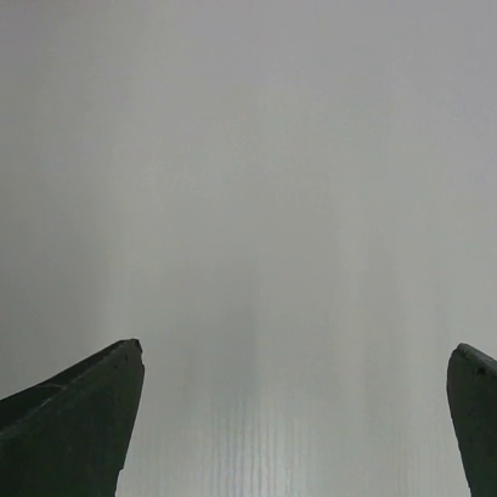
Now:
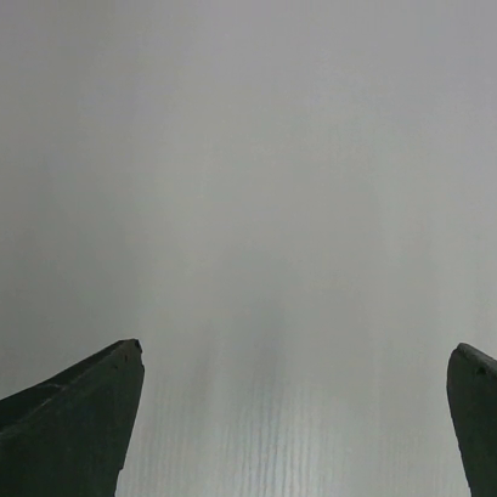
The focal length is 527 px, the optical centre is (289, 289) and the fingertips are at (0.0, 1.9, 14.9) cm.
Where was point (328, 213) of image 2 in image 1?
[287, 216]
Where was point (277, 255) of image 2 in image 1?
[238, 259]
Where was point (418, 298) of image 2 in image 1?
[378, 299]
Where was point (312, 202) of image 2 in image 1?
[271, 205]
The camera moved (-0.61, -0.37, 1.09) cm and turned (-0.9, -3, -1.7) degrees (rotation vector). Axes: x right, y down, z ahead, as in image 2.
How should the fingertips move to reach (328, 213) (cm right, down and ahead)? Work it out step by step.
Match in image 1: (287, 216)
Lens distortion: small
Without the rotation = (287, 216) rotated by (0.9, 3, 1.7) degrees = (317, 208)
Parallax in x = 317 − 328 = -11 px
Pixels from centre = 317 − 289 = 28 px
Depth = (focal length × move right − pixels from centre × move ahead) ÷ parallax = (527 × (-0.61) − 28 × 1.09) ÷ (-11) = (-321.47 − 30.52) ÷ (-11) = -351.99 ÷ (-11) = 32.0 cm
Right of the camera = (x − centre x) × depth ÷ focal length = (328 − 289) × 32.0 ÷ 527 = 2.4 cm
Down from the camera = (y − centre y) × depth ÷ focal length = (213 − 289) × 32.0 ÷ 527 = -4.6 cm
Offset = (right, down, depth) − fingertips = (2.4, -4.6, 32.0) − (0.0, 1.9, 14.9) = (2.4, -6.5, 17.1) cm
Between the fingers? no
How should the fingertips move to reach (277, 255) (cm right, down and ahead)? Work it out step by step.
Match in image 1: (238, 259)
Lens distortion: small
Without the rotation = (238, 259) rotated by (0.9, 3, 1.7) degrees = (267, 250)
Parallax in x = 267 − 277 = -10 px
Pixels from centre = 267 − 289 = -22 px
Depth = (focal length × move right − pixels from centre × move ahead) ÷ parallax = (527 × (-0.61) − (-22) × 1.09) ÷ (-10) = (-321.47 − (-23.98)) ÷ (-10) = -297.49 ÷ (-10) = 29.7 cm
Right of the camera = (x − centre x) × depth ÷ focal length = (277 − 289) × 29.7 ÷ 527 = -0.7 cm
Down from the camera = (y − centre y) × depth ÷ focal length = (255 − 289) × 29.7 ÷ 527 = -1.9 cm
Offset = (right, down, depth) − fingertips = (-0.7, -1.9, 29.7) − (0.0, 1.9, 14.9) = (-0.7, -3.8, 14.8) cm
Between the fingers? no
